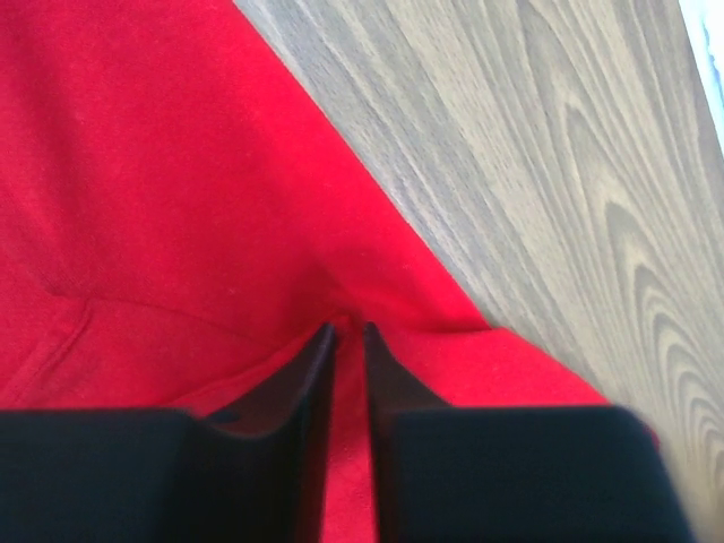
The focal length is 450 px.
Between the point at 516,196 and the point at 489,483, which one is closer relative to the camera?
the point at 489,483

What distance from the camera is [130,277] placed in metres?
0.129

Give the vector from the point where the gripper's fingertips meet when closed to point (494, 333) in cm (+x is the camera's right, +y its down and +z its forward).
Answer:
(5.5, 0.2, 1.7)

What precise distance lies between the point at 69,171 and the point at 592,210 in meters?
0.186

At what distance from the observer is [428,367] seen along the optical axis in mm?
161

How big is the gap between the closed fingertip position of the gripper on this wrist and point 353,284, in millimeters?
16

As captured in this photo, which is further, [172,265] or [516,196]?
[516,196]

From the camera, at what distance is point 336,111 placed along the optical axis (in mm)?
144

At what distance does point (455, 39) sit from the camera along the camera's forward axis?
0.151m

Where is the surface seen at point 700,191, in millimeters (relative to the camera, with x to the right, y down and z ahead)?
(154, -38, 201)

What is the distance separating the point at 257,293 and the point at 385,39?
0.303ft

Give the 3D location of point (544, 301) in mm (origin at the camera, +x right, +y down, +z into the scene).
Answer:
(76, 12, 187)

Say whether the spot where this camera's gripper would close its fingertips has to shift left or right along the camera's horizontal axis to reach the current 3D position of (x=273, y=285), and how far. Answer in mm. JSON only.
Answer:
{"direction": "left", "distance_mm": 23}

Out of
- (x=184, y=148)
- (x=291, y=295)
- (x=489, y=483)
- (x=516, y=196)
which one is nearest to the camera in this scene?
(x=489, y=483)

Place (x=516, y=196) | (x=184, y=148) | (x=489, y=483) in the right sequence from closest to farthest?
(x=489, y=483)
(x=184, y=148)
(x=516, y=196)

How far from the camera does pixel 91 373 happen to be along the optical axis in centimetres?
13.2

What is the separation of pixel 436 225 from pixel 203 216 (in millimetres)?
81

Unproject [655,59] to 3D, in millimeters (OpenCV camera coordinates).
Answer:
(118, -87, 178)

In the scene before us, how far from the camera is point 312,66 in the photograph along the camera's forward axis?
0.139m

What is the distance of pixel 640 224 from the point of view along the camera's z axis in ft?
0.637

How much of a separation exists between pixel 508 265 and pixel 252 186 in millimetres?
103

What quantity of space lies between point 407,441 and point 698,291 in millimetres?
242

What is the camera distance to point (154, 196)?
12.6 cm

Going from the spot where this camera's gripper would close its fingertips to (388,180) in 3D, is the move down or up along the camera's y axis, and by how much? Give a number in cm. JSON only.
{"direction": "up", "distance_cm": 5.2}

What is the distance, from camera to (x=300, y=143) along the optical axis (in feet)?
0.447

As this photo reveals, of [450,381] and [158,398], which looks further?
[450,381]

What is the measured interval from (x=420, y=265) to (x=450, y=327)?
1.07 inches
